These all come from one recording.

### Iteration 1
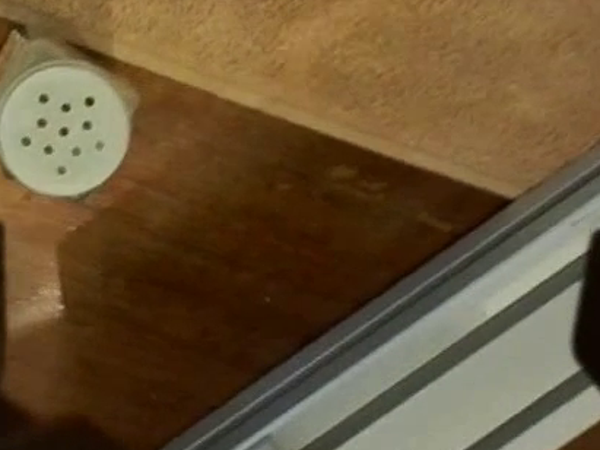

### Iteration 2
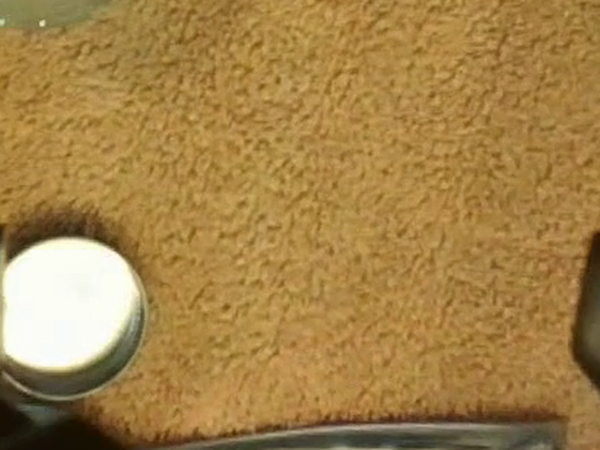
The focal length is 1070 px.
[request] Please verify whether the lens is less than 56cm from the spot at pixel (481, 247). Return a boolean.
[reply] true
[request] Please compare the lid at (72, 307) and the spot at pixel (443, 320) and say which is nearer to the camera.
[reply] Between the lid at (72, 307) and the spot at pixel (443, 320), the one more in the foreground is the lid at (72, 307).
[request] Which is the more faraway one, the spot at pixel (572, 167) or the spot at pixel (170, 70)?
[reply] As for the spot at pixel (572, 167) and the spot at pixel (170, 70), the farther away is the spot at pixel (572, 167).
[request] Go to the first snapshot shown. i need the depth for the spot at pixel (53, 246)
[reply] In camera coordinates, the spot at pixel (53, 246) has a depth of 42.2cm.
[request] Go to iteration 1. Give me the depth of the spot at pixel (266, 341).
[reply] Relative to the camera, the spot at pixel (266, 341) sits at a depth of 45.9cm.
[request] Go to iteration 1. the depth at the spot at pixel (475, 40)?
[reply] The depth of the spot at pixel (475, 40) is 44.8cm.
